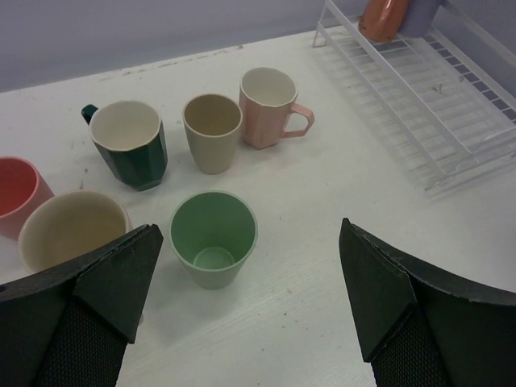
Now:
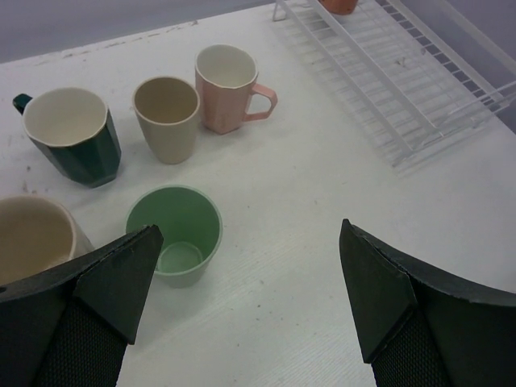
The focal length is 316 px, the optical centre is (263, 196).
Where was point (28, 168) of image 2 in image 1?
[86, 170]
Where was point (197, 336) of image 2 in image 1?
[225, 337]
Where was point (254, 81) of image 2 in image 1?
[293, 101]
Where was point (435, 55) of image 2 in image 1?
[474, 83]
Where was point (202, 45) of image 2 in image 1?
[246, 67]
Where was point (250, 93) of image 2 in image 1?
[288, 112]
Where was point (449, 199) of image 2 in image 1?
[483, 226]
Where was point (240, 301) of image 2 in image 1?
[267, 307]
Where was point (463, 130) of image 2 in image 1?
[502, 157]
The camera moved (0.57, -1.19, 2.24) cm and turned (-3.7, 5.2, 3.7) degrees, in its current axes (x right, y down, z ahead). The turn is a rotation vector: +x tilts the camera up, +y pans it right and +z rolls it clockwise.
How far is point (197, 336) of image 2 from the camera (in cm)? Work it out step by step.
Match in image 1: (225, 337)
Lens distortion: small
With the camera's turn undone = (225, 337) rotated by (3.7, -5.2, -3.7) degrees = (205, 318)
Shift in y = 318 - 336 = -18 px
Pixels from centre = 318 - 196 = 122 px
Depth = (focal length · move down - pixels from centre · move ahead) / shift = (316 · (-1.19) - 122 · 2.24) / (-18) = (-376.04 - 273.28) / (-18) = -649.32 / (-18) = 36.1 cm
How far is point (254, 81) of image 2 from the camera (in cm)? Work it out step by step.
Match in image 1: (293, 101)
Lens distortion: small
With the camera's turn undone = (293, 101) rotated by (3.7, -5.2, -3.7) degrees = (258, 78)
Shift in x = 258 - 254 = 4 px, too small to triangulate
Estimated depth ≈ 40.6 cm
